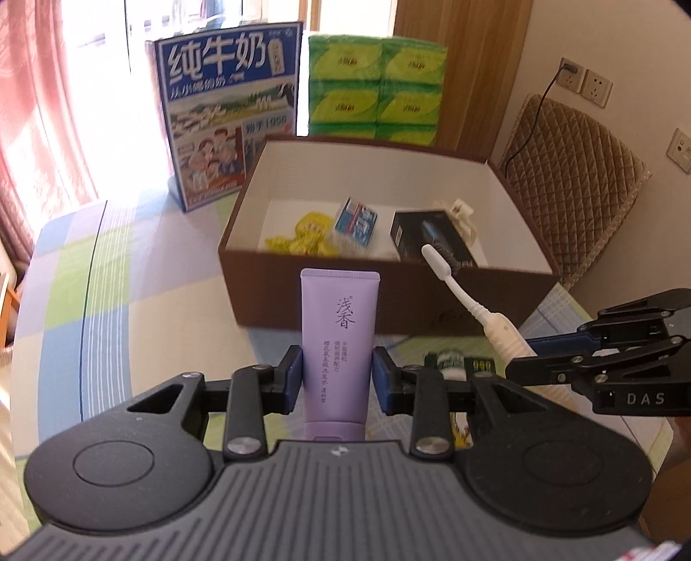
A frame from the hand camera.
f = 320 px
Q: How far into the scene is the spot at (499, 212), counting from the camera in metres? Answer in JSON.
A: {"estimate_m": 0.416}
Q: How far into the scene is the spot at (385, 45), counting from the camera in metres? Answer in JSON.
A: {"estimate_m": 0.456}
Q: How far into the scene is the spot at (198, 389), counting from the camera in metres? Answer in JSON.
A: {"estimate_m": 0.084}
Q: How far into the scene is the spot at (412, 61), counting from the camera in metres? Answer in JSON.
A: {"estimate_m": 0.485}
Q: How far into the scene is the spot at (124, 127), counting from the camera in metres? Answer in JSON.
A: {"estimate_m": 1.035}
Q: How far into the scene is the spot at (430, 218), counting from the camera in metres? Answer in JSON.
A: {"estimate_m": 0.437}
